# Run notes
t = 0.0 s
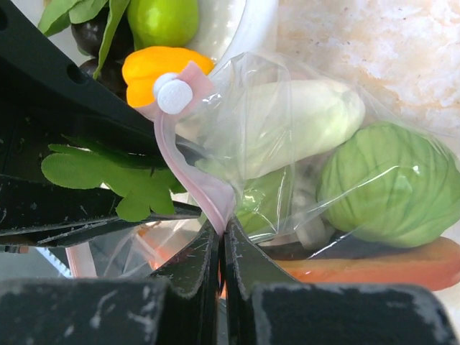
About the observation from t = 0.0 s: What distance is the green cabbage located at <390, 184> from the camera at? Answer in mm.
Roughly 195 millimetres from the viewpoint.
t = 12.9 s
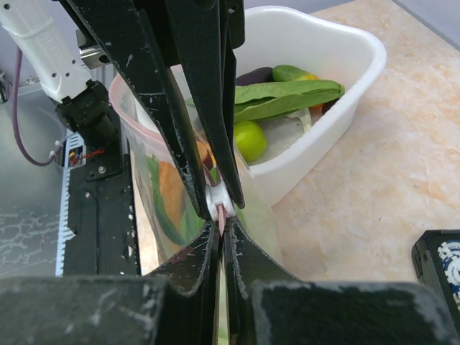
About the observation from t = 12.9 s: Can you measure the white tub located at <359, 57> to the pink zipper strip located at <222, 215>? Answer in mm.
Close to 466 millimetres.
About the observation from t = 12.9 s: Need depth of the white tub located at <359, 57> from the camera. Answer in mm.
Estimated at 489 millimetres.
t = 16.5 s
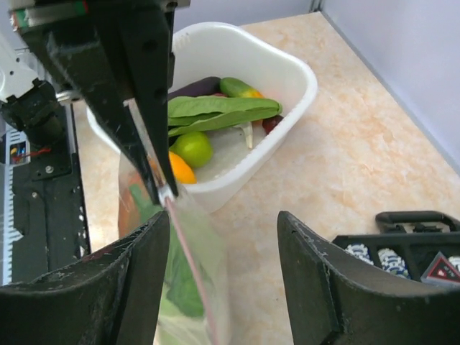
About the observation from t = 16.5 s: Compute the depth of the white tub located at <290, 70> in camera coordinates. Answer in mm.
It's about 572 millimetres away.
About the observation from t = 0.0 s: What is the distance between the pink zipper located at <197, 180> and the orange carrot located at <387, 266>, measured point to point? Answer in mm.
roughly 151 millimetres
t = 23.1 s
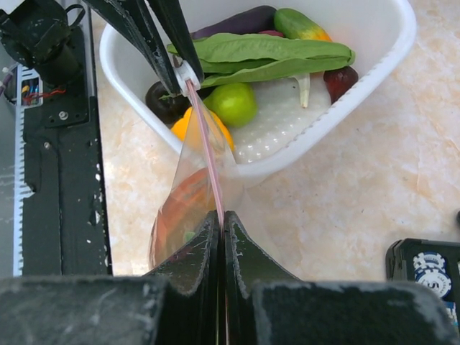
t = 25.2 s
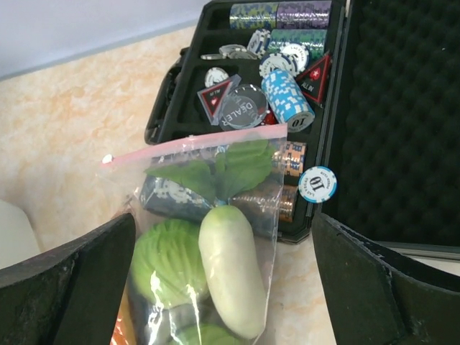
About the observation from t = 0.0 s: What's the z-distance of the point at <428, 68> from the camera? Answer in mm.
It's about 268 millimetres away.
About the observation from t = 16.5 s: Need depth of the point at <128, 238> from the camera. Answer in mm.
Around 107 millimetres.
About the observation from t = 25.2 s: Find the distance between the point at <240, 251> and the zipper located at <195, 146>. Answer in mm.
Looks like 133 millimetres.
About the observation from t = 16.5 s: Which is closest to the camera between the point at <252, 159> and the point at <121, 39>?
The point at <121, 39> is nearer.
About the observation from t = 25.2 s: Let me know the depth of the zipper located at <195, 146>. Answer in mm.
Somewhere near 361 millimetres.
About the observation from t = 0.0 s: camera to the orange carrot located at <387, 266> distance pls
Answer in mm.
205 millimetres or so.
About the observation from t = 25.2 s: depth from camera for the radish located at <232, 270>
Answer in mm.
Approximately 291 millimetres.
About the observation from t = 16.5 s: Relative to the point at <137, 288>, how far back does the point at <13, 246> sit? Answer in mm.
By about 412 millimetres.
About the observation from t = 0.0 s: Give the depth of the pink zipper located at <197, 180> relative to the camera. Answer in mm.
135 millimetres.
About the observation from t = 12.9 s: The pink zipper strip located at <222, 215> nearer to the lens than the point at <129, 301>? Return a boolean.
false
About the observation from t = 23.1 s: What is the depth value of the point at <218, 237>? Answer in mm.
114 millimetres or so.
